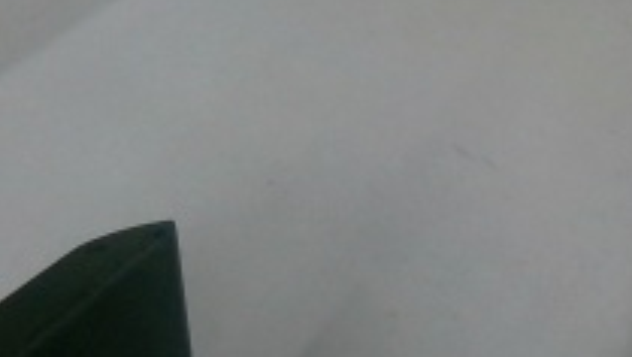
Prompt: So how far away from us is pixel 43,83 in this picture in millimeters? No need to be exact. Reply in plain English.
Response: I'd estimate 164 mm.

Prompt: Find the distance between pixel 524,101 and the camera. [millimeters] No need to be exact. Reply in plain English.
Response: 154 mm from the camera.

Prompt: What's the depth of pixel 467,322 in this frame in millimeters? No need to be exact. Reply in plain English.
Response: Roughly 122 mm from the viewpoint.

Prompt: Is it pixel 37,255 or pixel 179,34 that's closer to the camera? Reply in plain English.
Response: Pixel 37,255.

Prompt: Please tell me the depth of pixel 216,192 as seen from the camera. [millimeters] No need to be exact. Reply in plain English.
Response: The camera is 143 mm from pixel 216,192.

